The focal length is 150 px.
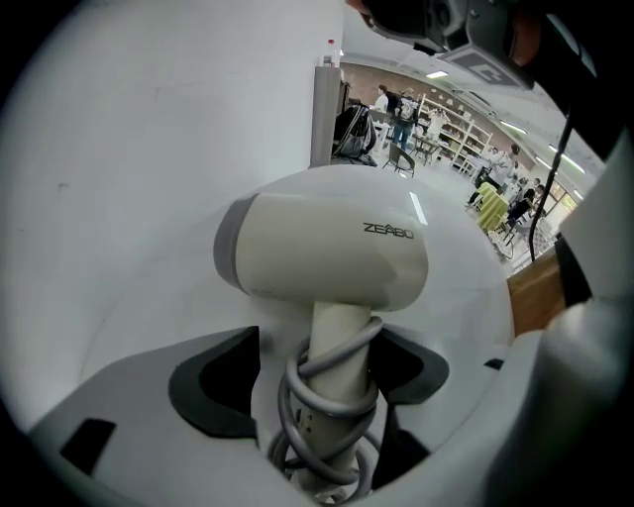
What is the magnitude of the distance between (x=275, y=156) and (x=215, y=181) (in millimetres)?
287

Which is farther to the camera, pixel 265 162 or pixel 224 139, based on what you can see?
pixel 265 162

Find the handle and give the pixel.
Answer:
(336, 369)

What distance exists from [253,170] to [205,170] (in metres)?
0.166

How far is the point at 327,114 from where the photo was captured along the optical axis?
25.64 inches

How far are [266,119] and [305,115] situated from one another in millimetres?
403

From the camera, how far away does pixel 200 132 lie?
165mm

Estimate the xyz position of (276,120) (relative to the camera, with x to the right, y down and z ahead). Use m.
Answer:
(-0.125, -0.421, 0.372)

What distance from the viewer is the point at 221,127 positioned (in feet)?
0.657

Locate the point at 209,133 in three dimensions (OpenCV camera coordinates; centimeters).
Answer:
(-18.5, -20.8, 18.3)

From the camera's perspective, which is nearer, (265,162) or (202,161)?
(202,161)

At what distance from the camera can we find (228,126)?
21.5 cm

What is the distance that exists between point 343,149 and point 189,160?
108.6 cm

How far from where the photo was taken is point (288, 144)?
1.679ft

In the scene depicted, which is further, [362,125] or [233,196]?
[362,125]

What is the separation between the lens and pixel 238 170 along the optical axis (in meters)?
0.299

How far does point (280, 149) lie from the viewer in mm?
465

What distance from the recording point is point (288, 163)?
0.566m
